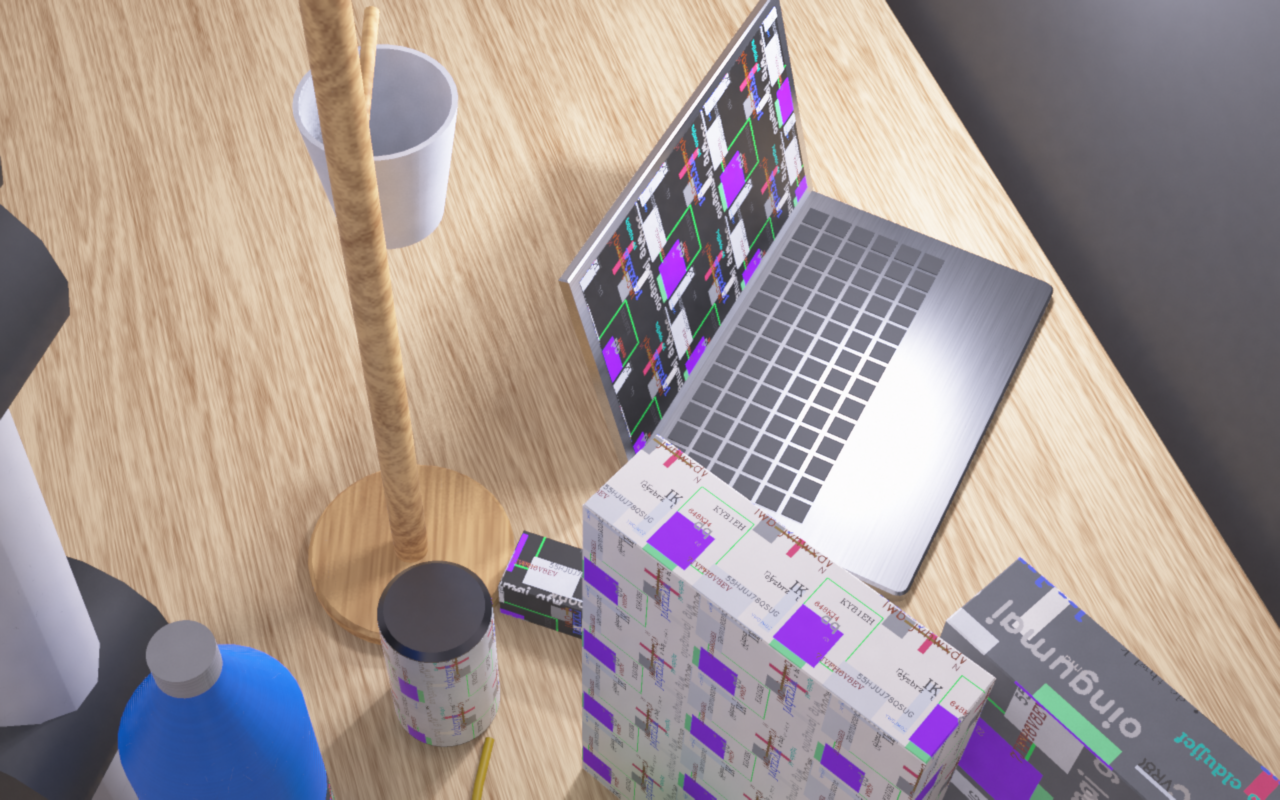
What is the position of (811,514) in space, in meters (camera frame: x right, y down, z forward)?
(0.116, 0.077, 1.135)

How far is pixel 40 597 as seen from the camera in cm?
76.5

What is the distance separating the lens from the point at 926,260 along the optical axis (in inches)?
49.94

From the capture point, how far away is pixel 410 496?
1.04 meters

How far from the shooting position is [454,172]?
1325 mm

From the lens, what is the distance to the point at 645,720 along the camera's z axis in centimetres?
91.2

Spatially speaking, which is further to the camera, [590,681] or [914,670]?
[590,681]

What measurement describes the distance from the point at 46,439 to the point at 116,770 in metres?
0.32

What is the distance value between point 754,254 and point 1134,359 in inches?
11.61

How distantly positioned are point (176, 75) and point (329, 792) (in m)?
0.72

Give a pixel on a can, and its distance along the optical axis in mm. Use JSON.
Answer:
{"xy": [440, 652], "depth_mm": 945}

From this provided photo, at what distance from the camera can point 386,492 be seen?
1.04 meters

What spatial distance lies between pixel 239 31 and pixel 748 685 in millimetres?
854

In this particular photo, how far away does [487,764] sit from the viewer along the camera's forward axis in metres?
1.03

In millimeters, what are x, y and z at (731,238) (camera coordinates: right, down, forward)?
(65, -115, 1200)

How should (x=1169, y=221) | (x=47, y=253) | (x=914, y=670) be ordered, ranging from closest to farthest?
1. (x=47, y=253)
2. (x=914, y=670)
3. (x=1169, y=221)

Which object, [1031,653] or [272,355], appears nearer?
[1031,653]

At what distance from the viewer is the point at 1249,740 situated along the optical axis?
1.06m
